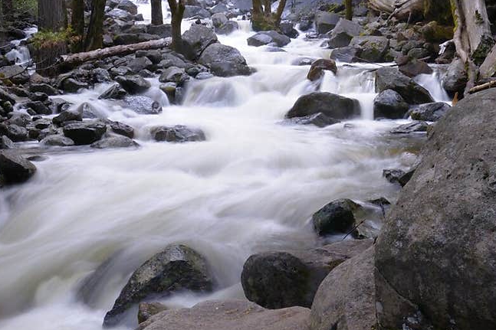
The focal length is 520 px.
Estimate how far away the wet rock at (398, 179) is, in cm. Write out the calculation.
Edge pixels: (382, 174), (413, 173)
Real size ≈ 36.0 cm
Apparent size = √((413 - 382)² + (174 - 173)²) = 31 px
Depth = focal length × real size / apparent size = 520 × 36.0 / 31 = 603.9 cm
